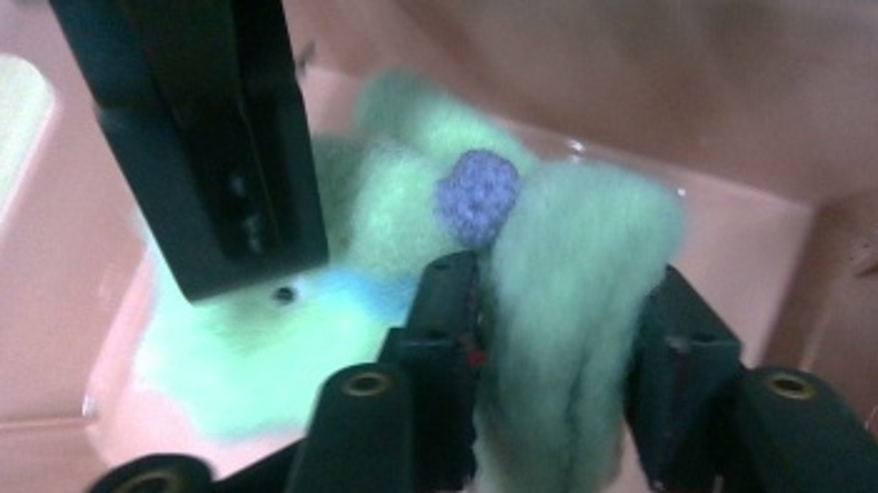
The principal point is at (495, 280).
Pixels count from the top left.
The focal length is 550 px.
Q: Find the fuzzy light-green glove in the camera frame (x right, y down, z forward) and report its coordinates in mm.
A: 11, 2, 83
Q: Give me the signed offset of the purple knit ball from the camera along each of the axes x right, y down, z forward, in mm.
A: -3, -14, 87
